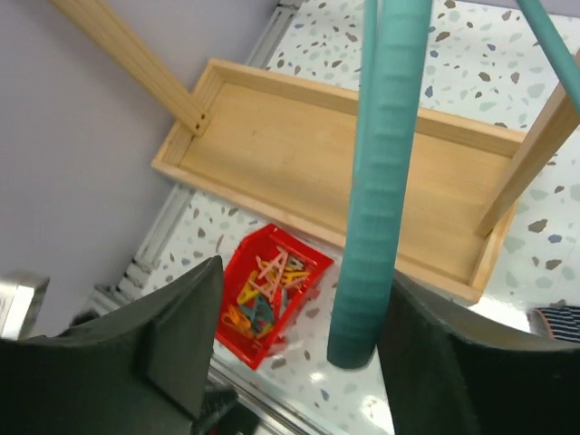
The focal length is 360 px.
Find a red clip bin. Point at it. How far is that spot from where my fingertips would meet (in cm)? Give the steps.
Where the fingertips would meet: pixel (293, 266), depth ≈ 14.9 cm
Red clip bin: pixel (265, 245), depth ≈ 55.3 cm
Forward = object depth - fingertip depth = 55.3 - 14.9 = 40.4 cm
Right of the fingertips ≈ -4.8 cm
Down from the fingertips ≈ 1.6 cm
Straight-line distance = sqrt(forward^2 + right^2 + down^2) = sqrt(40.4^2 + (-4.8)^2 + 1.6^2) = 40.7 cm
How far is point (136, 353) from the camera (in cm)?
7.1
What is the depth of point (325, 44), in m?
0.67
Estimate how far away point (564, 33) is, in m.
0.54
